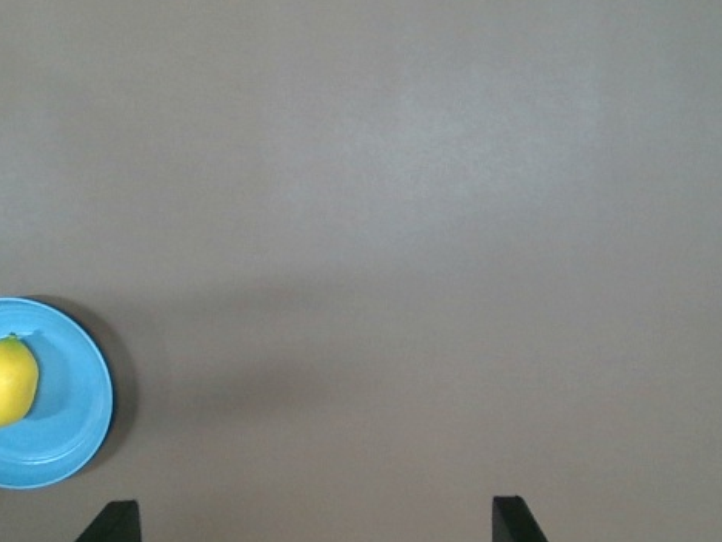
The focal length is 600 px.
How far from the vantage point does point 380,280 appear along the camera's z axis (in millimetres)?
603

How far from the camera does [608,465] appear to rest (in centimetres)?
62.4

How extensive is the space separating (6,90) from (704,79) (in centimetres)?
68.1

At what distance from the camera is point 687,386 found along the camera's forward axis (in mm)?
616

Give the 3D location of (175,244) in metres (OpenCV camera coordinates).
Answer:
(-0.187, -0.026, 0.598)

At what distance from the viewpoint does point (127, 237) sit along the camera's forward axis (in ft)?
1.959

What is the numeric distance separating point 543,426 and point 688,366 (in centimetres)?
16.2

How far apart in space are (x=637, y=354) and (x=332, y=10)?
46.0cm

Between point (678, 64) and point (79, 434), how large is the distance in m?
0.704

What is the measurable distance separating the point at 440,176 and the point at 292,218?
0.499 feet

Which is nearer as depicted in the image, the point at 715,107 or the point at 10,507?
the point at 715,107

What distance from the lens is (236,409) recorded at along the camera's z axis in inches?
24.26

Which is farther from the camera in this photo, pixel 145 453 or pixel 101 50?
pixel 145 453

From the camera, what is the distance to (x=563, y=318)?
0.608m

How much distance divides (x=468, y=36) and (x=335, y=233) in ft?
0.752

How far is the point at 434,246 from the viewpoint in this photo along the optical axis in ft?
1.969

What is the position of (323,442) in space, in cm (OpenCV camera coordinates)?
(-4.0, 17.9, 62.0)

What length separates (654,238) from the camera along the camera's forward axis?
1.971 feet

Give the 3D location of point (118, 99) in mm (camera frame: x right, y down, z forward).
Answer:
(-237, -167, 584)

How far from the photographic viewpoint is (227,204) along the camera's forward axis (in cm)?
59.5
